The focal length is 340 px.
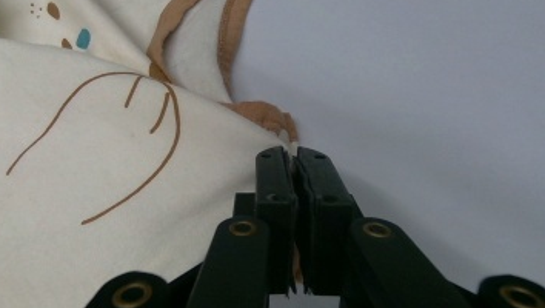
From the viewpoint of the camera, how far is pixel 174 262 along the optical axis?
0.306 ft

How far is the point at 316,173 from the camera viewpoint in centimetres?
8.6

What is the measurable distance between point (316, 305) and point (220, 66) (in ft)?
0.342

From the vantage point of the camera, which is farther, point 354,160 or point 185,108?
point 354,160

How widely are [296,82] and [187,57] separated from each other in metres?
0.052

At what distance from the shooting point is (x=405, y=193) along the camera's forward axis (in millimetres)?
129

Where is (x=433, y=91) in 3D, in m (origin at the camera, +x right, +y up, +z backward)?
(0.070, 0.027, -0.149)

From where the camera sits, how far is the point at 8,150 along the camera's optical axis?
11.6 centimetres

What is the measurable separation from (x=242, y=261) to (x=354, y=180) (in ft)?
0.268

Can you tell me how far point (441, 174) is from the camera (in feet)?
0.435

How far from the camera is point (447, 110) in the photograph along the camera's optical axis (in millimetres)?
145

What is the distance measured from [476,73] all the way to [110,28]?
167 mm

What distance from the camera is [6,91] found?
0.404ft

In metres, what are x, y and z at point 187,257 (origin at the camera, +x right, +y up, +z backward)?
(-0.024, -0.029, -0.093)

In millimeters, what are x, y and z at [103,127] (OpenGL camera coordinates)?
(-59, 9, -113)

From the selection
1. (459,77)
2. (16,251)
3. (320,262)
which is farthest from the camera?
(459,77)

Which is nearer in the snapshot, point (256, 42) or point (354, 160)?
point (354, 160)

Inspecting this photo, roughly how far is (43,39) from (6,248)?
4.54 inches

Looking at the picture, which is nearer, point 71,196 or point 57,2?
point 71,196

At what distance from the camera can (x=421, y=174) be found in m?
0.133

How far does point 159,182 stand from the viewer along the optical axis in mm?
103

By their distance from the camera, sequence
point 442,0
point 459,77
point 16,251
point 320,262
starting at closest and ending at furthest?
point 320,262 → point 16,251 → point 459,77 → point 442,0

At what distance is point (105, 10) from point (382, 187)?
0.162m
